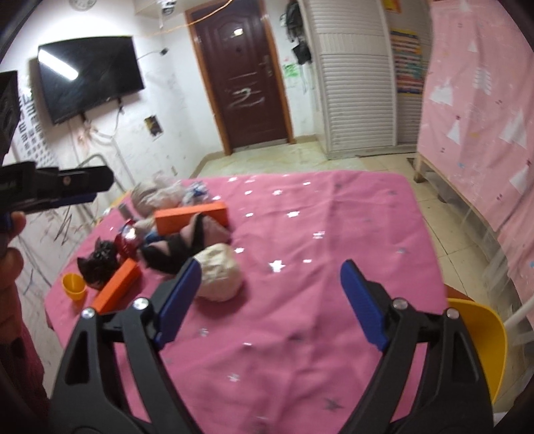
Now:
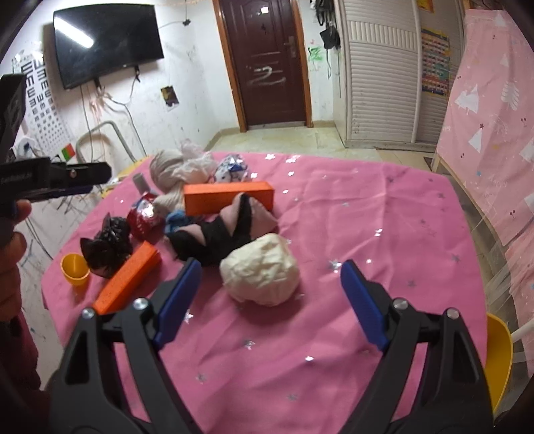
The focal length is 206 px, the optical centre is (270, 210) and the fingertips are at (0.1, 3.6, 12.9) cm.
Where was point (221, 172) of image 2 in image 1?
[187, 197]
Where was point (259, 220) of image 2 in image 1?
[212, 233]
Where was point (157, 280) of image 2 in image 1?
[138, 289]
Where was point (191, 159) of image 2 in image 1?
[162, 189]
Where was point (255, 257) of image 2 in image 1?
[202, 261]
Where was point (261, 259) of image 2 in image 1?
[206, 263]
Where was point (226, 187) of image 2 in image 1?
[188, 209]
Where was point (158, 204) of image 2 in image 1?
[137, 227]
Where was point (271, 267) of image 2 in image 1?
[214, 269]
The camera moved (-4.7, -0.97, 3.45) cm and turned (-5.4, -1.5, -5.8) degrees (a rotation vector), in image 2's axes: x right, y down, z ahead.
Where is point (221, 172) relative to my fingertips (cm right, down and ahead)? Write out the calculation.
In image 1: (187, 197)
Lens distortion: too large to triangulate
Depth ≈ 23.5 cm
Right of the camera ≈ -5.8 cm
Down from the camera ≈ -4.5 cm
Offset = (right, down, depth) − fingertips = (-5.8, -4.5, 23.5) − (0.1, 3.6, 12.9) = (-5.9, -8.1, 10.6) cm
Between the fingers? no
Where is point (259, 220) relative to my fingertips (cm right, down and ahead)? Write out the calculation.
In image 1: (212, 233)
Lens distortion: small
Without the rotation = (212, 233) rotated by (5.4, 1.5, 5.8) degrees = (217, 208)
Disparity in x = 217 − 259 = -42 px
Pixels from centre = 217 − 270 = -53 px
Depth = (focal length × move right − pixels from centre × move ahead) ÷ disparity = (206 × (-4.7) − (-53) × 3.45) ÷ (-42) = (-968.2 − (-182.85)) ÷ (-42) = -785.35 ÷ (-42) = 18.7 cm
Right of the camera = (x − centre x) × depth ÷ focal length = (259 − 270) × 18.7 ÷ 206 = -1.0 cm
Down from the camera = (y − centre y) × depth ÷ focal length = (220 − 210) × 18.7 ÷ 206 = 0.9 cm
Offset = (right, down, depth) − fingertips = (-1.0, 0.9, 18.7) − (0.1, 3.6, 12.9) = (-1.1, -2.7, 5.8) cm
Between the fingers? no
